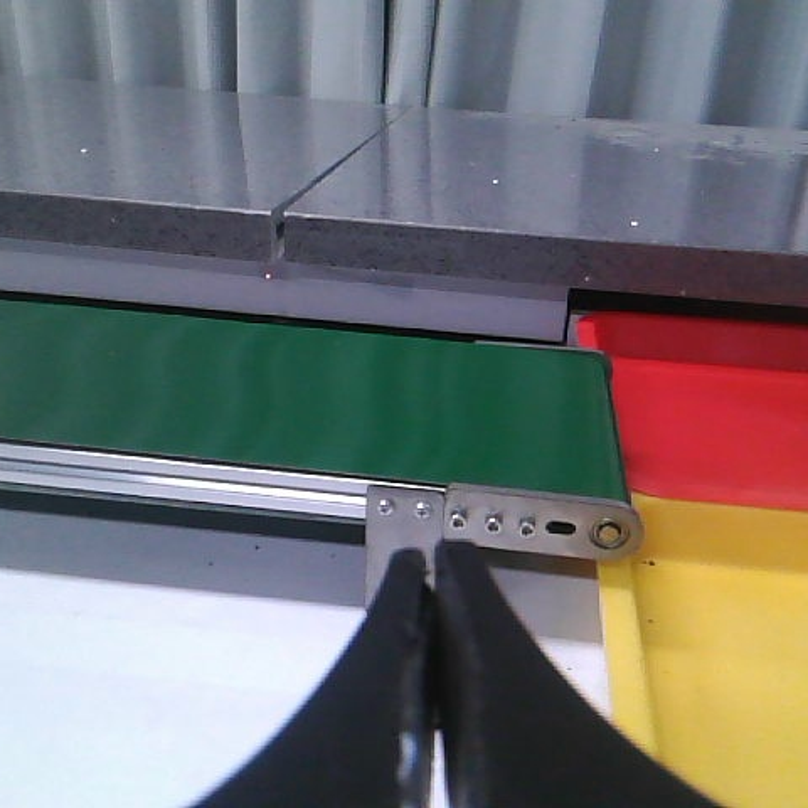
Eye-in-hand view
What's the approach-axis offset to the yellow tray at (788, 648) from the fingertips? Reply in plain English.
0.200 meters forward.
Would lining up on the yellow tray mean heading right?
Yes
